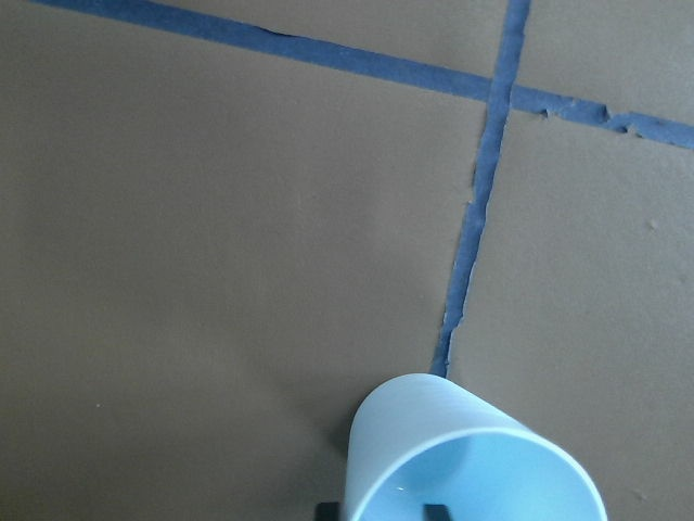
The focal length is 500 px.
- the point at (558, 305) depth (from camera): 0.22 m
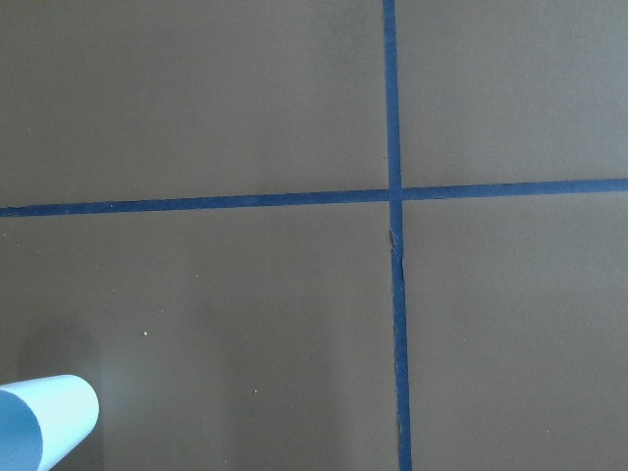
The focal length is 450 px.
- the point at (572, 361) depth (from camera): 0.35 m
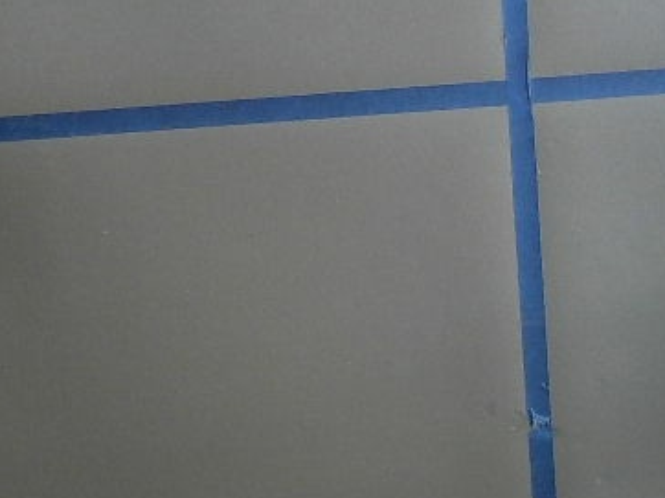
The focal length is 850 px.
- the point at (417, 157) depth (from camera): 0.34 m
